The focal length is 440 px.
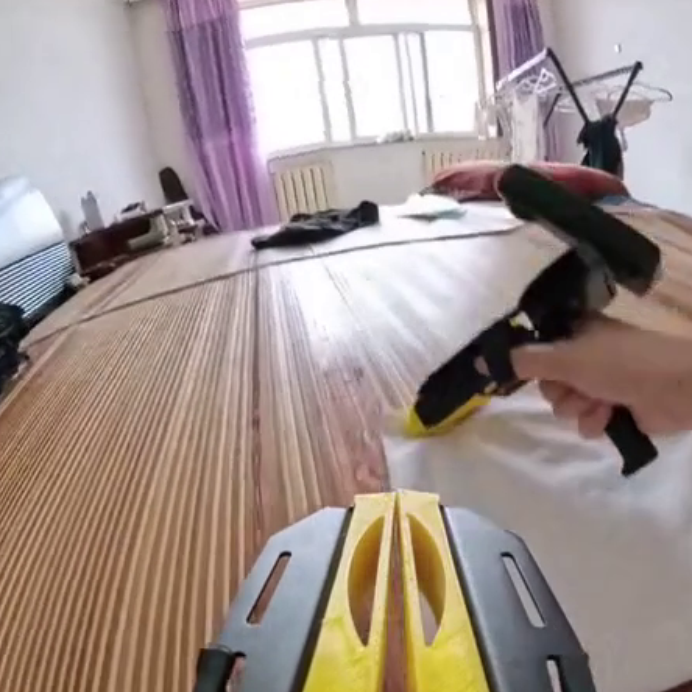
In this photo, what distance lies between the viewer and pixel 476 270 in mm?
1038

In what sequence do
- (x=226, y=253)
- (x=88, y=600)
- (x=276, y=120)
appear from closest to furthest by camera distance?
(x=88, y=600)
(x=226, y=253)
(x=276, y=120)

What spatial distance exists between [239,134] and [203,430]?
485.9cm

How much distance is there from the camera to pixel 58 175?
2.669m

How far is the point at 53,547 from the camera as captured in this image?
40.7 cm

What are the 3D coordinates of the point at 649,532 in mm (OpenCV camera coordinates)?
(257, 139, 292)

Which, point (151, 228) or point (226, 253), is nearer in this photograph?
point (226, 253)

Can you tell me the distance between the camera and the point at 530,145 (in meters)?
3.921

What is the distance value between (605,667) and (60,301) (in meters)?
2.677

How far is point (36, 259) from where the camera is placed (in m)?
2.075

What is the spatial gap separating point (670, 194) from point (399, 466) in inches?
182.25

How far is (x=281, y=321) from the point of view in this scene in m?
0.891

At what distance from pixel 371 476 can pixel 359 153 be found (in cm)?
518.8

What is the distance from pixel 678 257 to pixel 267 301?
1.054 meters

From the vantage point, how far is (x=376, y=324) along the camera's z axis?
0.801 metres

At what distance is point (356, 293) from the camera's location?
0.975 metres

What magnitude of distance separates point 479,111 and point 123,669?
5.636 metres

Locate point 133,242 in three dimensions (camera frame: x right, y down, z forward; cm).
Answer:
(-129.0, -70.1, 262.6)

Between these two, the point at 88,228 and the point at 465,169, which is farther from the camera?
the point at 88,228

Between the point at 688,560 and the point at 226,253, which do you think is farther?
the point at 226,253

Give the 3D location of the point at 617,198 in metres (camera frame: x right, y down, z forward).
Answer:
(1.230, -0.783, 1.862)

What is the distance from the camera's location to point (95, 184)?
10.629ft

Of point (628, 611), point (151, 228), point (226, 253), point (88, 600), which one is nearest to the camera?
point (628, 611)
